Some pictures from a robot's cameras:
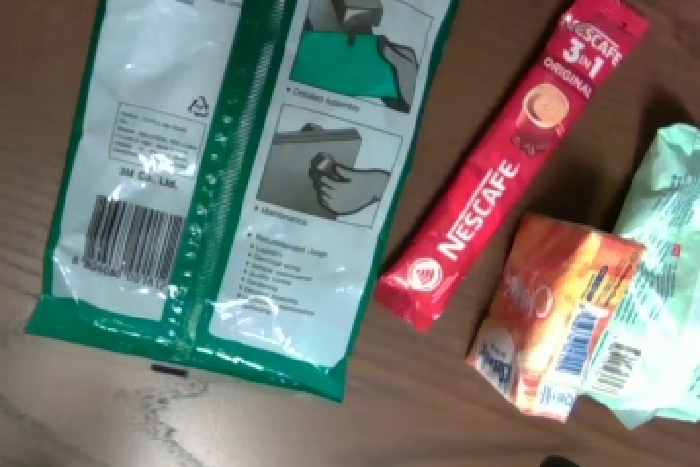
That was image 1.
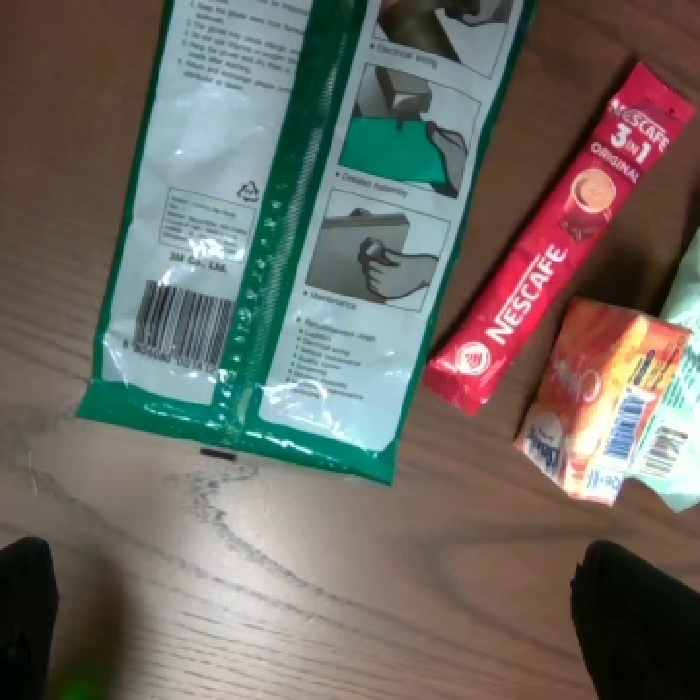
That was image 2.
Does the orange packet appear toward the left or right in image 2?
right
